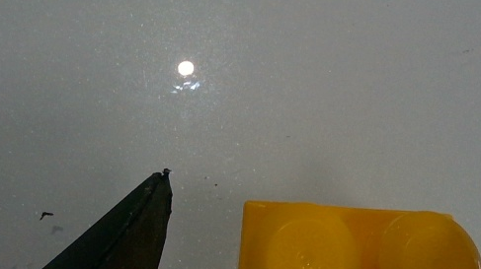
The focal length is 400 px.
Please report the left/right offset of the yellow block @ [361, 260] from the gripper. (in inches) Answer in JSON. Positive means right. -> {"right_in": 0.4}
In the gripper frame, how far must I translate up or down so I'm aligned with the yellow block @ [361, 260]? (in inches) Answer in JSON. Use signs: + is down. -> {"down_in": 0.8}
